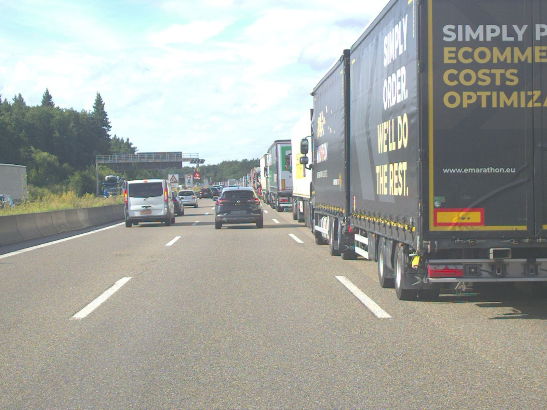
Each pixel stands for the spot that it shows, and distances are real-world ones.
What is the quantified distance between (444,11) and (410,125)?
1944mm

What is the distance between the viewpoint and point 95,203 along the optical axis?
54925 mm

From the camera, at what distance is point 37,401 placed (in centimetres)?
846

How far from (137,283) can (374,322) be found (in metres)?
6.21

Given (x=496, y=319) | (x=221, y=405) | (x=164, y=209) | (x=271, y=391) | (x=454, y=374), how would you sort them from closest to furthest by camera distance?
(x=221, y=405) → (x=271, y=391) → (x=454, y=374) → (x=496, y=319) → (x=164, y=209)

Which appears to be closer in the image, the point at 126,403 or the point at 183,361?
the point at 126,403

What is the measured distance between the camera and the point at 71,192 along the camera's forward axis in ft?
181

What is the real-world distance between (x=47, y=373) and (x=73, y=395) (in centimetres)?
107

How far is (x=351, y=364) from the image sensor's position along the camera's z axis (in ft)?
33.5

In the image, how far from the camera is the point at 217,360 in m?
10.4

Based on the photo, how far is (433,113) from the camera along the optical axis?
13.0m

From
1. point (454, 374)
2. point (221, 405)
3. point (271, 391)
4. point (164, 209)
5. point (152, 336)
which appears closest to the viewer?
point (221, 405)

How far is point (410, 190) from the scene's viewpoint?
1467cm

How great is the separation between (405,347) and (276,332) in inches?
65.9

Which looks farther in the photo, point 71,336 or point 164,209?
point 164,209

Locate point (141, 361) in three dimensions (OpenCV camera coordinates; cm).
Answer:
(-116, 136, 1026)

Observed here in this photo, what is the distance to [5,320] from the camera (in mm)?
13738

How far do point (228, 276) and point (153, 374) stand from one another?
33.0ft

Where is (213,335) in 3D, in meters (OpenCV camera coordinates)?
(-0.62, 1.35, 12.15)

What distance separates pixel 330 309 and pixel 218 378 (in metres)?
5.41

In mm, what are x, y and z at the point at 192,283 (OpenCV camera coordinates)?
(-1282, 1231, 18533)

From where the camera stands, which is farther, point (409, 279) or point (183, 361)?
point (409, 279)

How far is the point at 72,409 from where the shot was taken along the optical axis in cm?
814
